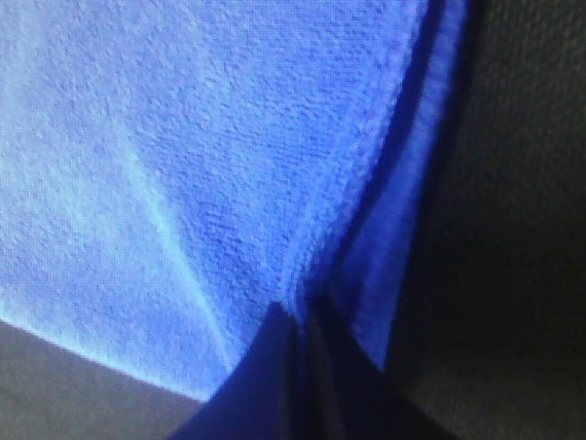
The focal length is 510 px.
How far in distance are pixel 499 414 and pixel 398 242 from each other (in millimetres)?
42

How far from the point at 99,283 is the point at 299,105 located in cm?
8.5

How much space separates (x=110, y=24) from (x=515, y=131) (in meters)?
0.095

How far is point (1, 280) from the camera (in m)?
0.174

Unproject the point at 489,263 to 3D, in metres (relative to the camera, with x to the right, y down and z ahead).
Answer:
(0.038, 0.008, 0.101)

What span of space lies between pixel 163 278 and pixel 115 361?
4.0cm

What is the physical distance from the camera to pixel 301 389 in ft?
0.352

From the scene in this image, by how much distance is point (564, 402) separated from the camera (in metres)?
0.103

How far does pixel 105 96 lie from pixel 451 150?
87 mm

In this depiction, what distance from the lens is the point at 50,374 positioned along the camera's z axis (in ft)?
0.603

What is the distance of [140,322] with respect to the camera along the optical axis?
0.495 ft

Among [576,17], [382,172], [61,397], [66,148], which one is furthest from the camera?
[61,397]

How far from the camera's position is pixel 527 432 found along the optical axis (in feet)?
0.356

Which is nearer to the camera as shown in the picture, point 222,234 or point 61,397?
point 222,234

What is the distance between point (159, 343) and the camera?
15.0 cm

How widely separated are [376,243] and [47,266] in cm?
10.8

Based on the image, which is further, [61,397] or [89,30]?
[61,397]

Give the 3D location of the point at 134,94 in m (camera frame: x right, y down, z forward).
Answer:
(-0.039, -0.031, 0.127)

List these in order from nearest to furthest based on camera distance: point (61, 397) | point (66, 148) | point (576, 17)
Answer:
1. point (576, 17)
2. point (66, 148)
3. point (61, 397)

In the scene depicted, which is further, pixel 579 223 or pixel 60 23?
pixel 60 23

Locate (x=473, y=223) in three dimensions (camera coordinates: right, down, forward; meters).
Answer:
(0.035, 0.001, 0.100)

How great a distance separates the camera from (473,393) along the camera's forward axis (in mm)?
112

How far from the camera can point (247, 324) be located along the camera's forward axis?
0.130 metres
